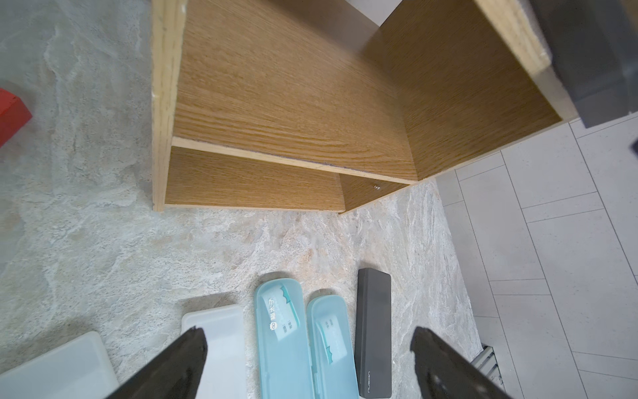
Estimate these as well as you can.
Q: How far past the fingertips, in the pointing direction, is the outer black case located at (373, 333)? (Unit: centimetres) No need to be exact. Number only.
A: 19
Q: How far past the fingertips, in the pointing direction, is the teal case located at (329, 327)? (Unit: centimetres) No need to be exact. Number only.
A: 17
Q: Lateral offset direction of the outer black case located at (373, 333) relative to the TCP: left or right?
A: right
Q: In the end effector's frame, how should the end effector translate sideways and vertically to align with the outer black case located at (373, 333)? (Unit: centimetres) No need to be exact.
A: right by 11 / down by 27
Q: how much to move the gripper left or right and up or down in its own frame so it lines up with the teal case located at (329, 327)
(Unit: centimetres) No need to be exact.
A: right by 3 / down by 23
